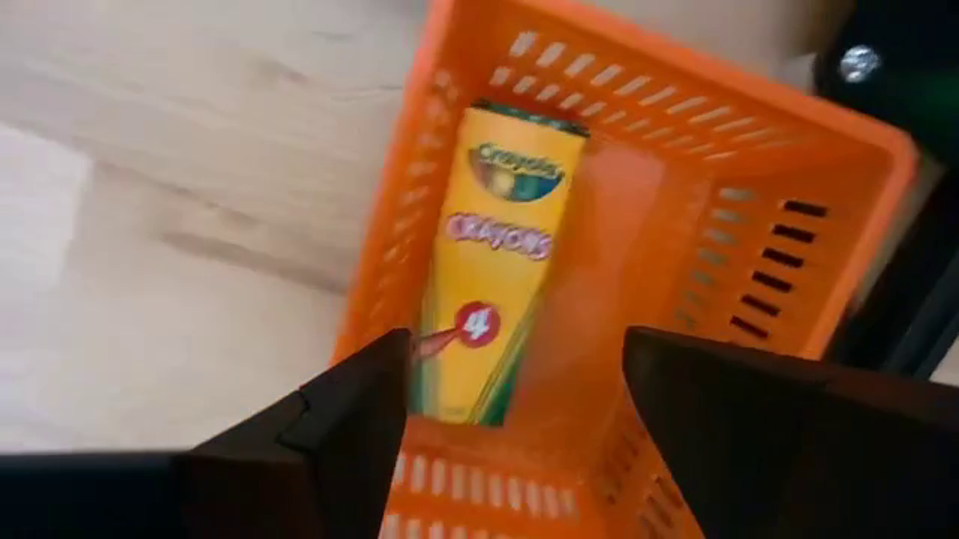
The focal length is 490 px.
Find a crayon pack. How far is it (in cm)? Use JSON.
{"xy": [495, 256], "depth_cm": 13.8}
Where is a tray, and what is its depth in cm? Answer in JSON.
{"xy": [705, 195], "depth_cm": 15.9}
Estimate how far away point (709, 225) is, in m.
0.157
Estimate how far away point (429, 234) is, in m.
0.140
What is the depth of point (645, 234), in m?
0.160
